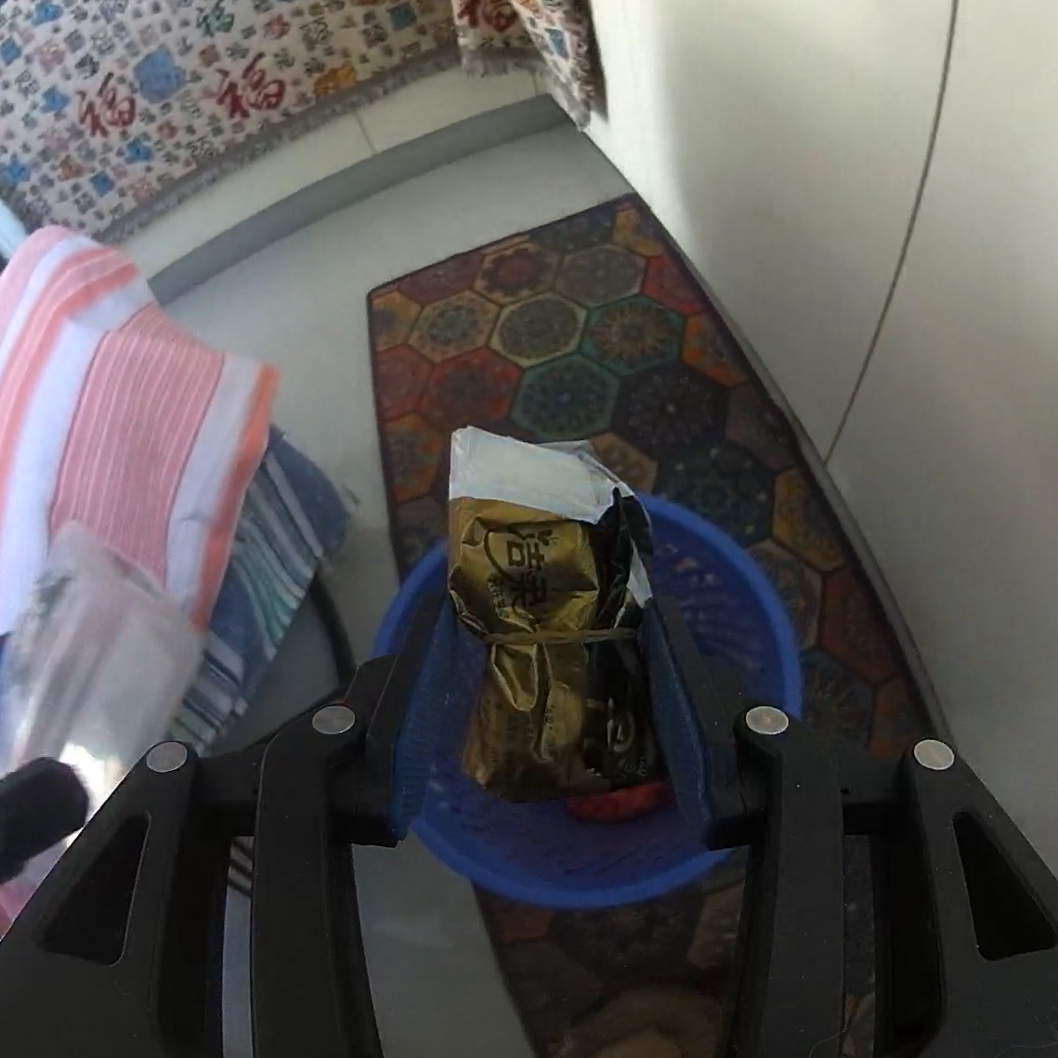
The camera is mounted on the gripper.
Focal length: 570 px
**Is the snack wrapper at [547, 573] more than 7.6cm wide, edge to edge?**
no

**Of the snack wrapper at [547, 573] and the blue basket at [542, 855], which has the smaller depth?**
the snack wrapper

